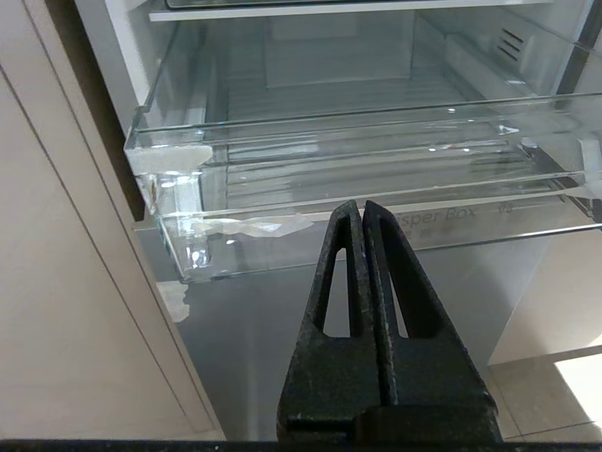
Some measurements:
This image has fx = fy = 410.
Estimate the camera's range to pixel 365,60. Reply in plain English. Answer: From the viewpoint of this photo, pixel 365,60 is 0.634 m away.
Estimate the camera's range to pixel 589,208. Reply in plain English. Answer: From the viewpoint of this photo, pixel 589,208 is 0.368 m away.
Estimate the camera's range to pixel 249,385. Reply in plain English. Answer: From the viewpoint of this photo, pixel 249,385 is 0.771 m away.
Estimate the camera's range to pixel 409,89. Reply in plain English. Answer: From the viewpoint of this photo, pixel 409,89 is 0.626 m away.
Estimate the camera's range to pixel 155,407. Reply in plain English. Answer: From the viewpoint of this photo, pixel 155,407 is 0.982 m away.
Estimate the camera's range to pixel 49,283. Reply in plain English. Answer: From the viewpoint of this photo, pixel 49,283 is 0.693 m away.
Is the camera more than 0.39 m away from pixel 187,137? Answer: No.
